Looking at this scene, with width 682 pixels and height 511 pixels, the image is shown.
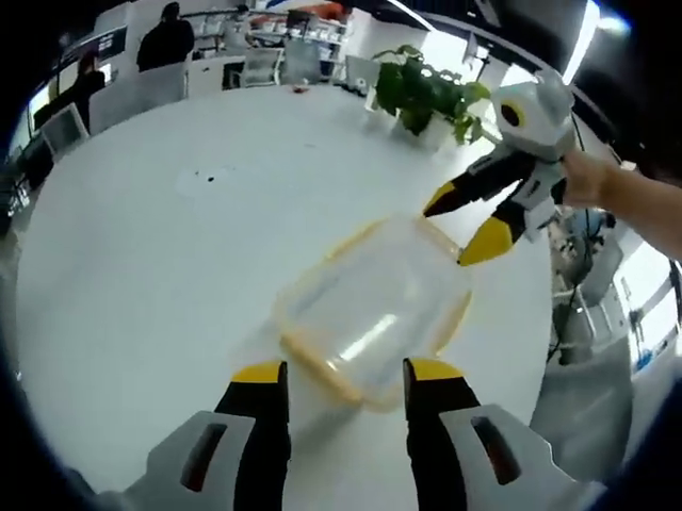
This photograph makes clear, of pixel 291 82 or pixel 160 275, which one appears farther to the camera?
pixel 291 82

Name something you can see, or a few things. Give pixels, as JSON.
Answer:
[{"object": "round white table", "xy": [139, 277]}]

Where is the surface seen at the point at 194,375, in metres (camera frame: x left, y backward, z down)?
(0.129, -0.139, 0.101)

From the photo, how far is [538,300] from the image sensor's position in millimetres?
331

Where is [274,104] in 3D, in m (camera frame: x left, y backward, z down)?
(0.219, -0.547, -0.457)

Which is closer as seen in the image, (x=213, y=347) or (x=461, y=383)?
(x=461, y=383)

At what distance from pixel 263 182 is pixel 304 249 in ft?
0.448

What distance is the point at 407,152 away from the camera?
0.528m

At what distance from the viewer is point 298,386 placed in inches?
6.46

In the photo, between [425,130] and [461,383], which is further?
[425,130]

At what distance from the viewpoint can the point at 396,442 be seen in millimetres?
149

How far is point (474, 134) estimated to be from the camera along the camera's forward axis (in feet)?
1.865

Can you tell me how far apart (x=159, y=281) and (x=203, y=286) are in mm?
55

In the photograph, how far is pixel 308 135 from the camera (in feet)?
1.452

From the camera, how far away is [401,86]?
1.494 ft

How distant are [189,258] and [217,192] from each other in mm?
114

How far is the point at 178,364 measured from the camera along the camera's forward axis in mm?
138

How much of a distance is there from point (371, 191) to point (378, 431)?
336mm
